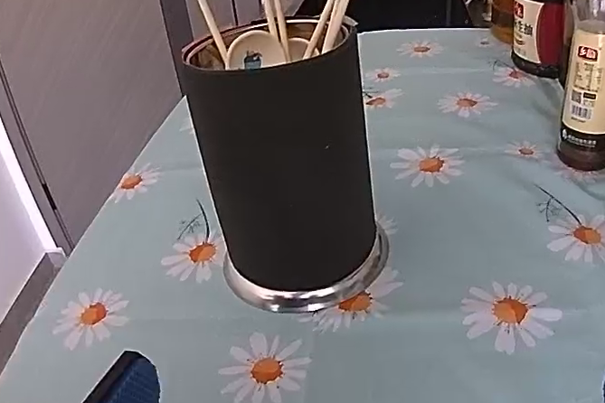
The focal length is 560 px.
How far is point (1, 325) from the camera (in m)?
1.480
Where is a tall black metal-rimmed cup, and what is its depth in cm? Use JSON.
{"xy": [281, 133], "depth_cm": 29.5}
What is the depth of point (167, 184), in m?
0.505
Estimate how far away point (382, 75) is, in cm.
67.1
